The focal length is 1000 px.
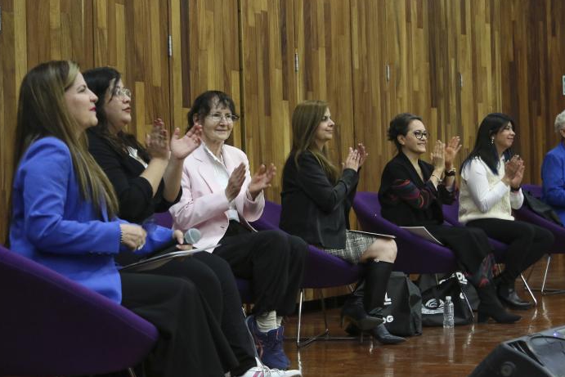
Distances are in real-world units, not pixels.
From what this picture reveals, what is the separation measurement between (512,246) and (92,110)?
3.97 m

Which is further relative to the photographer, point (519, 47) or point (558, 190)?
point (519, 47)

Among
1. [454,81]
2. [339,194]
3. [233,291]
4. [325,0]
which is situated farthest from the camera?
[454,81]

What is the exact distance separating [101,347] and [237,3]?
13.0 feet

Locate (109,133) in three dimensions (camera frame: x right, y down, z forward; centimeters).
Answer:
(-65, -21, 378)

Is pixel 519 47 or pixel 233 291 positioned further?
pixel 519 47

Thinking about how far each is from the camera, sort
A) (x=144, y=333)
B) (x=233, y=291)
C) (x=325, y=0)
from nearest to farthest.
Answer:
(x=144, y=333)
(x=233, y=291)
(x=325, y=0)

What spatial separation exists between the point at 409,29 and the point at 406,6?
0.61 ft

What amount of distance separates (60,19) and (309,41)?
227cm

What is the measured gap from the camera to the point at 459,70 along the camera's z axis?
8735 millimetres

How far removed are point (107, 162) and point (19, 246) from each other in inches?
28.2

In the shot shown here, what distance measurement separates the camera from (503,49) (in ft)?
31.1

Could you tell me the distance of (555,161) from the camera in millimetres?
7497

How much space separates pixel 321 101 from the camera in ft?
17.6

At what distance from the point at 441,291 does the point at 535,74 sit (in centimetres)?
449

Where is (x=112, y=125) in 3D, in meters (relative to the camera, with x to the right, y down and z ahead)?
(-0.64, -0.24, 3.81)

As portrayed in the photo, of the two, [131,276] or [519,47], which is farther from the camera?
[519,47]

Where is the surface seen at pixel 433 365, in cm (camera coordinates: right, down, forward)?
(70, 82, 466)

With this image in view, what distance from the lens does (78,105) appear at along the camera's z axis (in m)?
3.14

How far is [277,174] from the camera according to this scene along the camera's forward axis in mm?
6715

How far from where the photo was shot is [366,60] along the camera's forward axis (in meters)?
7.58

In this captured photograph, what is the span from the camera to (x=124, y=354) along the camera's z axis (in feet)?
9.39

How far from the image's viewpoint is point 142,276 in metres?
3.15
